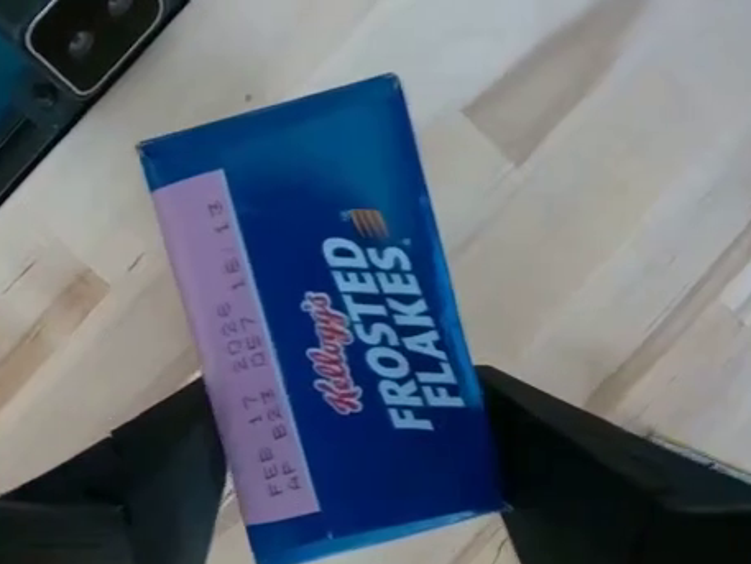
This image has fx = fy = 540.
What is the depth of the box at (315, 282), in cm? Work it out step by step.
Physical span ≈ 6.9 cm
Endpoints: (267, 109), (387, 540)
Span in pixels = sqrt((387 - 267)^2 + (540 - 109)^2) = 447 px
Distance = focal length * physical span / span in pixels = 540 * 6.9 / 447 = 8.3 cm
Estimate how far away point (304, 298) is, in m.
0.08
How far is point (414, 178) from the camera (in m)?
0.08
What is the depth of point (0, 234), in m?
0.20
